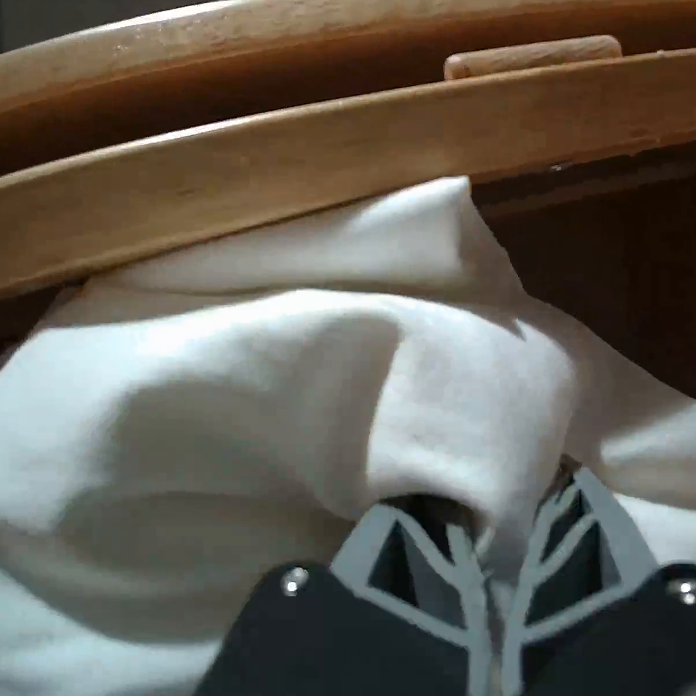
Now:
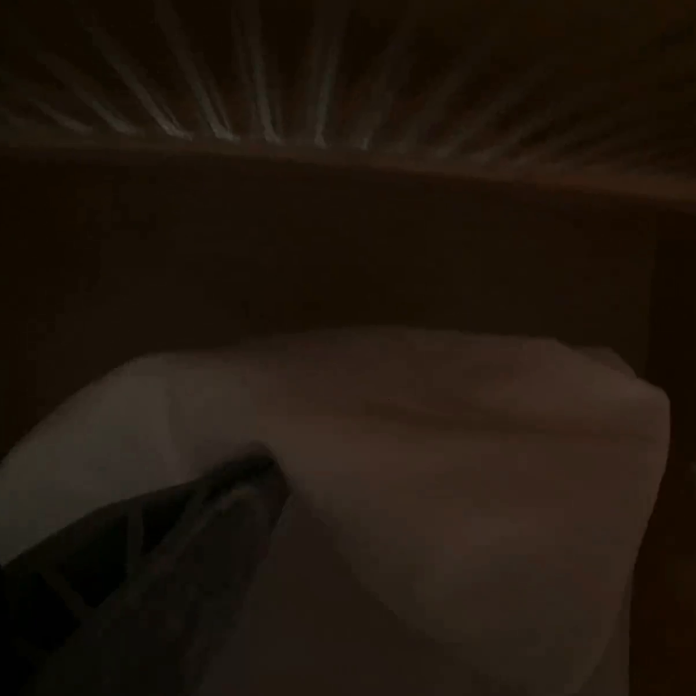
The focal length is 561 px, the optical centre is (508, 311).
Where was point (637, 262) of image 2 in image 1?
[605, 226]
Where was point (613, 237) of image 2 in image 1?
[581, 213]
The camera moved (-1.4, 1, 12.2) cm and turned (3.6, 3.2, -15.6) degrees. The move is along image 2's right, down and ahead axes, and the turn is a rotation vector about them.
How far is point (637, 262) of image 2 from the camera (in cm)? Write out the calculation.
Same point in image 1: (605, 226)
Lens distortion: small
Without the rotation = (605, 226) rotated by (-3.6, -3.2, 15.6) degrees = (587, 286)
Shift in x = 587 - 637 = -50 px
Pixels from centre = 587 - 508 = 79 px
Depth = (focal length * move right - pixels from centre * move ahead) / shift = (561 * (-1.4) - 79 * 12.2) / (-50) = (-785.4 - 963.8) / (-50) = -1749.2 / (-50) = 35.0 cm
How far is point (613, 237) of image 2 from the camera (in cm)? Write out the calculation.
Same point in image 1: (581, 213)
Lens distortion: small
Without the rotation = (581, 213) rotated by (-3.6, -3.2, 15.6) degrees = (568, 268)
Shift in x = 568 - 613 = -45 px
Pixels from centre = 568 - 508 = 60 px
Depth = (focal length * move right - pixels from centre * move ahead) / shift = (561 * (-1.4) - 60 * 12.2) / (-45) = (-785.4 - 732) / (-45) = -1517.4 / (-45) = 33.7 cm
